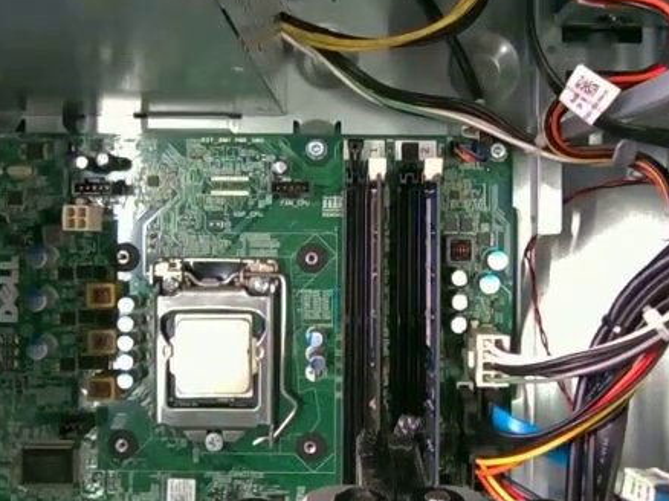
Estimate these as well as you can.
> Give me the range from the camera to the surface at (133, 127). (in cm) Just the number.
24.8
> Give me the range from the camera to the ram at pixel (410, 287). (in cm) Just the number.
23.6
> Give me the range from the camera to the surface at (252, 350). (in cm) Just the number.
24.0
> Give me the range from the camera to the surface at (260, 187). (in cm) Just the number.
24.3
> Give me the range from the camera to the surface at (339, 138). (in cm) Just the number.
24.2
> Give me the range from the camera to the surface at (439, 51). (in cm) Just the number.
25.0
